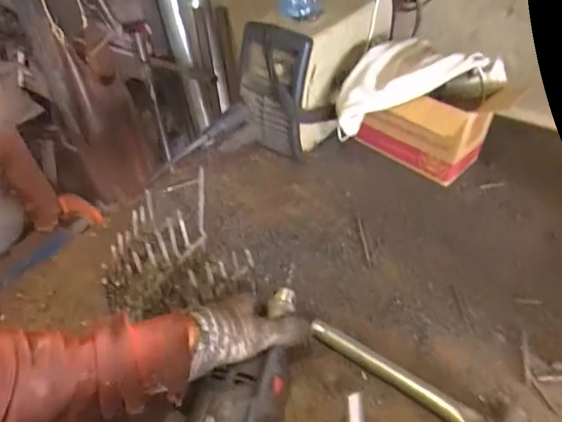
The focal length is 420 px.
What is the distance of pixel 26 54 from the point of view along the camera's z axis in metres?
1.028

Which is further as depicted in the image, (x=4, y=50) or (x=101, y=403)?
(x=4, y=50)

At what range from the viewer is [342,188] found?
2.302ft

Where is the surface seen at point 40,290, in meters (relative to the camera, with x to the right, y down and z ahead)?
(-0.331, 0.109, 0.576)

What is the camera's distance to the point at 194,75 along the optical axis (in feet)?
3.672

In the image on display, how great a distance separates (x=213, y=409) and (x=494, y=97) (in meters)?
0.568

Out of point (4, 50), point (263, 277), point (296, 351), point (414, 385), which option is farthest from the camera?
point (4, 50)

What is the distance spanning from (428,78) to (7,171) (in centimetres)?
106.0

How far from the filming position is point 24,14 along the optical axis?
3.003 feet

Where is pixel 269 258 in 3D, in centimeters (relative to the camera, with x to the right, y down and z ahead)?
(-1.8, 7.1, 62.9)

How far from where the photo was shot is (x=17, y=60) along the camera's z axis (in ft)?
3.504

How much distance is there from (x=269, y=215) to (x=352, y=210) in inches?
5.37

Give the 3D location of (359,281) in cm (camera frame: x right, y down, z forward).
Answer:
(11.1, 10.0, 59.2)

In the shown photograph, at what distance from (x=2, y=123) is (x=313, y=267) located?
860 millimetres

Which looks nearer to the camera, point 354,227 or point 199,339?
point 199,339

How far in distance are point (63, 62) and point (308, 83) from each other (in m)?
0.593

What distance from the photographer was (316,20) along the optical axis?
0.678 m

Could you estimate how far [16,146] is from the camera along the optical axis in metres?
1.074

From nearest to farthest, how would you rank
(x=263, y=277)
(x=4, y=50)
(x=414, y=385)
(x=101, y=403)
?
(x=101, y=403)
(x=414, y=385)
(x=263, y=277)
(x=4, y=50)

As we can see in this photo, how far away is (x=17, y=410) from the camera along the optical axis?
32.3 cm

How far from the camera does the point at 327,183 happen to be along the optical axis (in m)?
0.717

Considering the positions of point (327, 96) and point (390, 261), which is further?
point (327, 96)

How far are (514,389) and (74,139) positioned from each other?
49.16 inches
